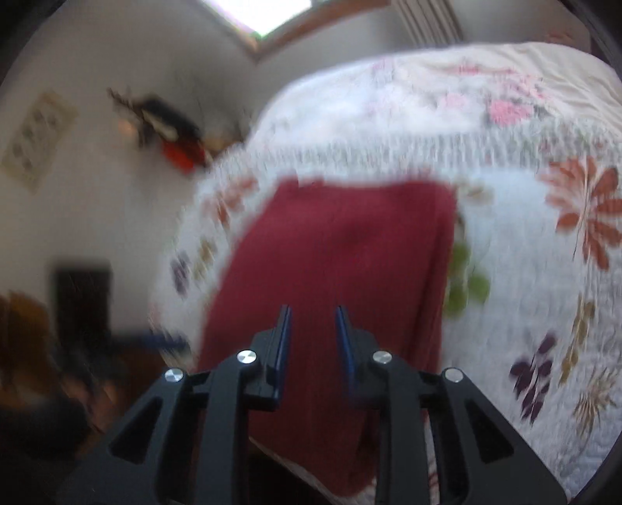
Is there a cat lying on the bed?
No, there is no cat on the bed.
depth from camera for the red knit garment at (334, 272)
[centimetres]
17.0
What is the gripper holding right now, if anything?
Nothing; its jaws are open.
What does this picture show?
A two-fingered black gripper is in front of a dark red folded cloth lying on a bed with a white, leaf-patterned cover.
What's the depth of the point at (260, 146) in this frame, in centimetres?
104.5
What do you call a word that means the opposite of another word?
It is called an antonym.
